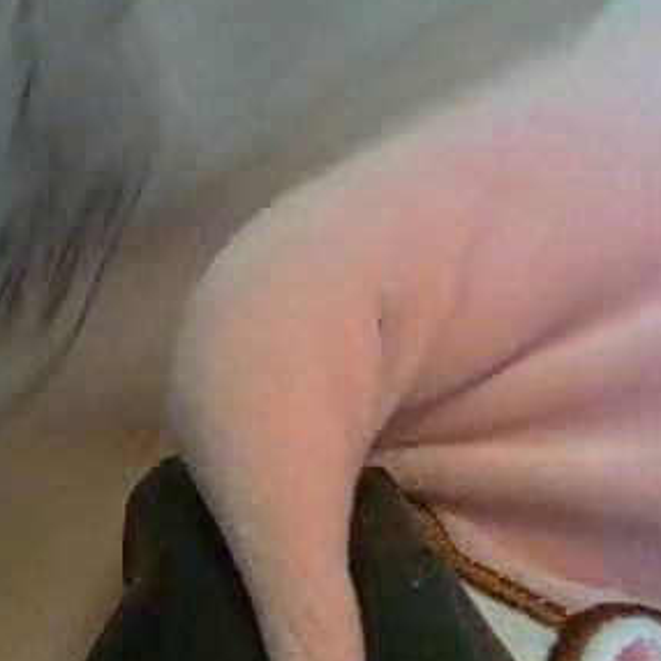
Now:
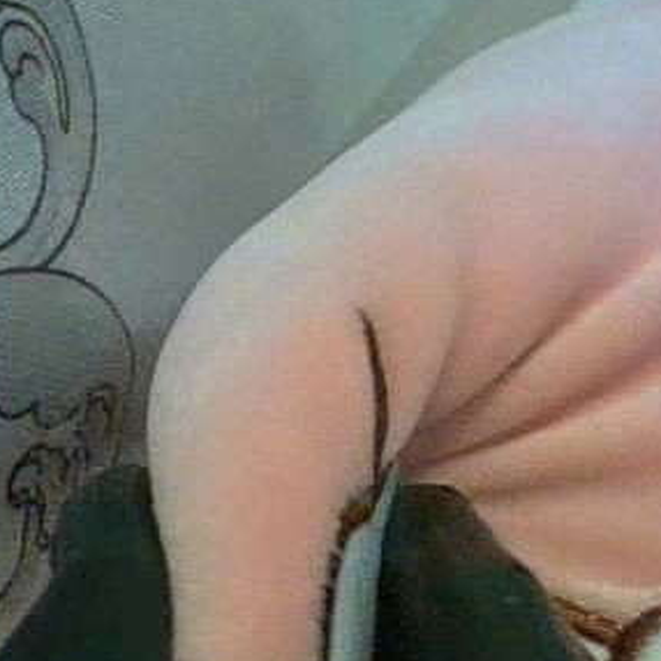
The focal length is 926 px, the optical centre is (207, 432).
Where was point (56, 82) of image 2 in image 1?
out of view
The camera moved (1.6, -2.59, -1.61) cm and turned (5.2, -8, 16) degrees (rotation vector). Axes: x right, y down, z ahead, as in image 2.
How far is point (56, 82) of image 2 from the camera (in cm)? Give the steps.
In image 1: out of view, so can't triangulate
Depth by eye ≈ 17.3 cm
